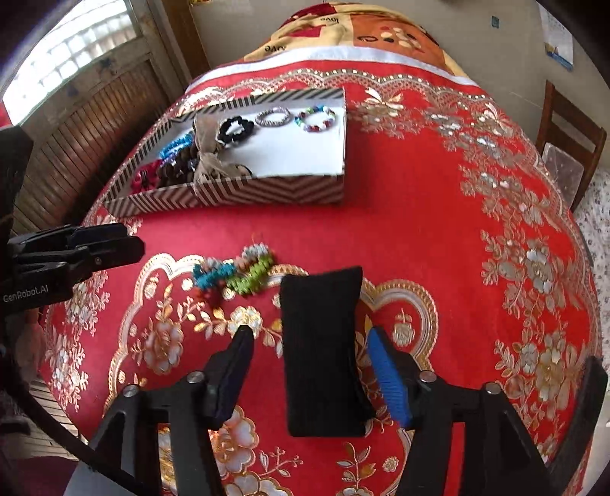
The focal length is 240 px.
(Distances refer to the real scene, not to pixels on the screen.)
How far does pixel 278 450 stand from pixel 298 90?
433 mm

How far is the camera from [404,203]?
0.203 meters

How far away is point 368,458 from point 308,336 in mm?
95

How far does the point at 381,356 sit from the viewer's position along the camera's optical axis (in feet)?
0.318

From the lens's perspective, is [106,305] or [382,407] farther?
[106,305]

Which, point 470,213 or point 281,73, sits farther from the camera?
point 281,73

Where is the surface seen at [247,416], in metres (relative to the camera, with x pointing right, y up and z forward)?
(-0.042, -0.101, 0.138)

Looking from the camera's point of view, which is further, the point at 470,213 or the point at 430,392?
the point at 470,213

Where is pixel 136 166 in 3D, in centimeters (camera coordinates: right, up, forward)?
(-28.1, 17.2, 28.3)

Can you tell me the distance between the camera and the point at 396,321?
0.512 feet

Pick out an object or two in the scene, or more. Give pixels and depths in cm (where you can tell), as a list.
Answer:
- black pouch (322, 343): 12.9 cm
- shallow tray (267, 190): 19.8 cm
- wooden chair (568, 144)

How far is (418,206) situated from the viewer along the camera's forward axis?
0.200m

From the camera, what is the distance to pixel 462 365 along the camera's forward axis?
133 millimetres

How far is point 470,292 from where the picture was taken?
15.6cm

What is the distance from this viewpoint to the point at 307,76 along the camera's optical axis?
1.103 feet

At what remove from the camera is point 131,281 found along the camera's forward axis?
0.675 feet

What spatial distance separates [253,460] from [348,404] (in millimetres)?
84

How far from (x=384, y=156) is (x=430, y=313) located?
184mm
